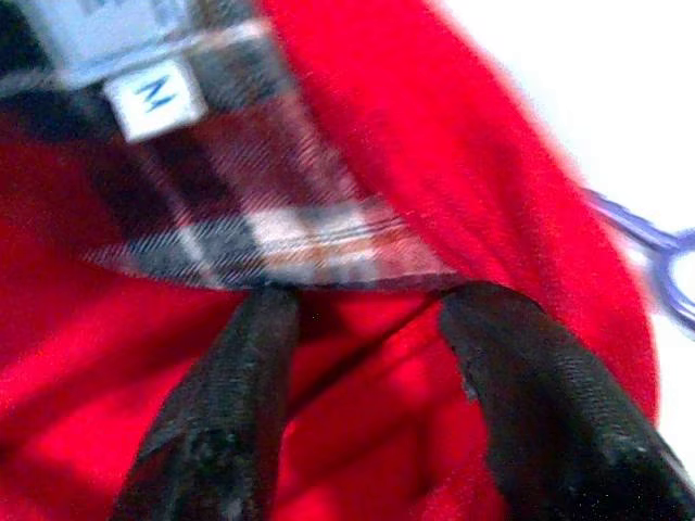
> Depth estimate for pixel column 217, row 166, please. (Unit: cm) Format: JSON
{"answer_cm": 8.9}
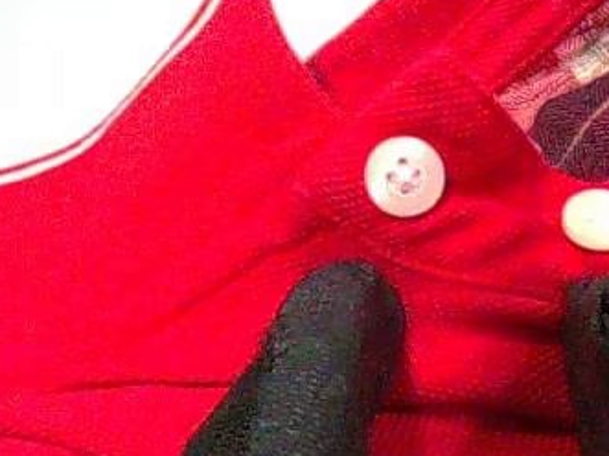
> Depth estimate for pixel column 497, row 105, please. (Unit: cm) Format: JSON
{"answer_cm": 10.7}
